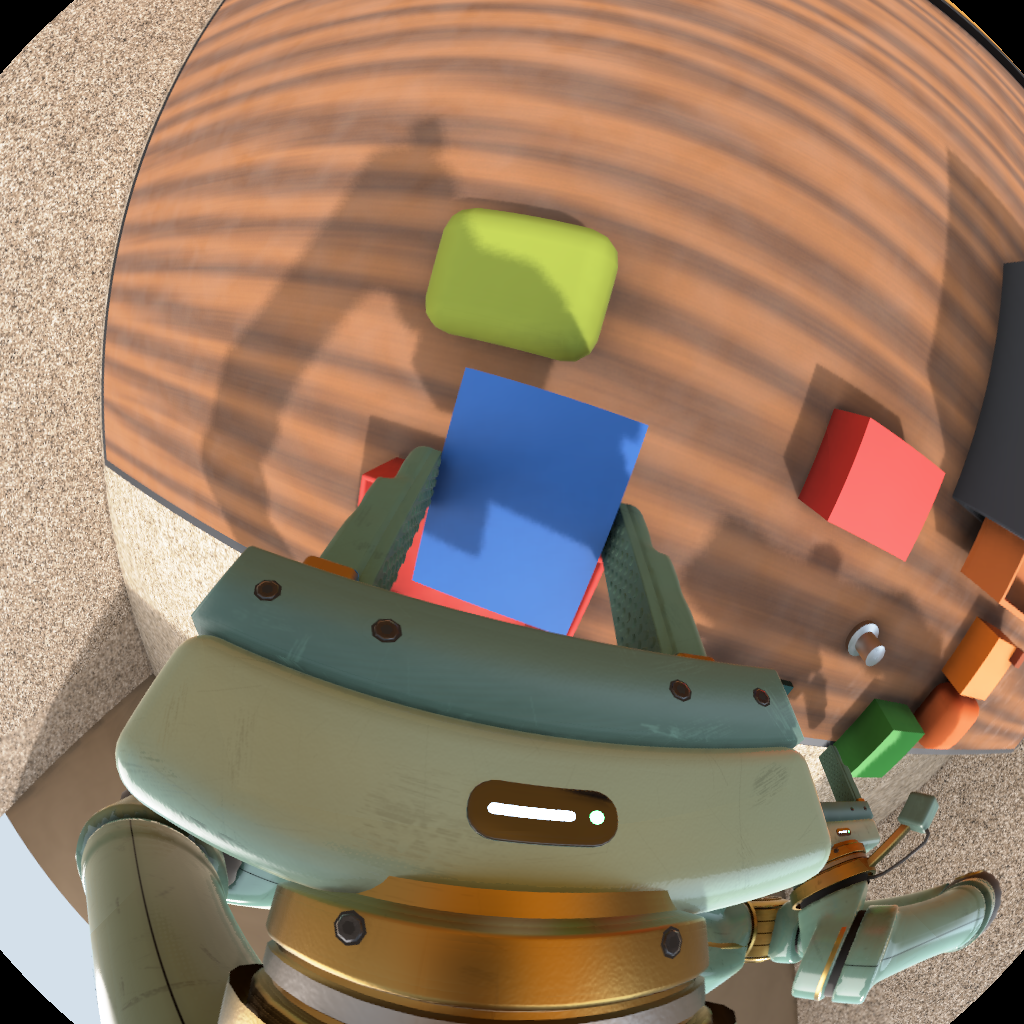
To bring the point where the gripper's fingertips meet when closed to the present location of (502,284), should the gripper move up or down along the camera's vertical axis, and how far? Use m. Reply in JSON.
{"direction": "up", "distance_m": 0.110}

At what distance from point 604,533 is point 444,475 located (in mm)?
61

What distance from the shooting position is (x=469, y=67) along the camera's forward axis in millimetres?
170

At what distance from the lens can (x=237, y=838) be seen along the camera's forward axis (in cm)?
2.6

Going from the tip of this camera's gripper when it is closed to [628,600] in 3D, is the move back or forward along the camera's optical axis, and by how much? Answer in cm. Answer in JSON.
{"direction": "back", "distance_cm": 3.8}

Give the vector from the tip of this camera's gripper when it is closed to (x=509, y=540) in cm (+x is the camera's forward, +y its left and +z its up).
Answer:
(-0.6, 0.6, -1.5)

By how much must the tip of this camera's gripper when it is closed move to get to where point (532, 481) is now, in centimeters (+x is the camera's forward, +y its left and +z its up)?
(-1.3, -0.2, 0.5)

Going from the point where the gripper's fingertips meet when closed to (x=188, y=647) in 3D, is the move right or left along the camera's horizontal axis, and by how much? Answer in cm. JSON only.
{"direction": "left", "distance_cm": 5.0}

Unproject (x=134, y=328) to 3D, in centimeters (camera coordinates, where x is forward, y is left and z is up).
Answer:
(30.1, 45.4, 22.1)

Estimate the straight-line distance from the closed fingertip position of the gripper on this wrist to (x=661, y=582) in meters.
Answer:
0.062

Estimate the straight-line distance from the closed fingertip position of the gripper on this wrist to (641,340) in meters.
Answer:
0.148

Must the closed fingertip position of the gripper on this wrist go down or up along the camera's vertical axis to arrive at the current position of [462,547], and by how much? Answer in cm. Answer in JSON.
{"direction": "down", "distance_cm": 1.8}

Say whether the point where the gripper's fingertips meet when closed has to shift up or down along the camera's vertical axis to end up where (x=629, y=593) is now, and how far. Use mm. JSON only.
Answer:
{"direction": "down", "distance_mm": 30}

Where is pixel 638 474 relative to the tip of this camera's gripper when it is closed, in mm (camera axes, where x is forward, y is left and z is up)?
(106, -79, 20)

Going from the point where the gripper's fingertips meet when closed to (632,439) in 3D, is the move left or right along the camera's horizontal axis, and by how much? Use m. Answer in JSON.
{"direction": "right", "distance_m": 0.035}

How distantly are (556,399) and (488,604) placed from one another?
81mm

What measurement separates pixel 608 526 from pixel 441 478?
0.203 feet

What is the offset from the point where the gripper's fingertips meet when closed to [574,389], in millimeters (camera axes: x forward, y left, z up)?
(96, -35, 73)

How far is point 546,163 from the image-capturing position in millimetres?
196

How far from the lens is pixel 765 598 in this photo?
26.8 cm
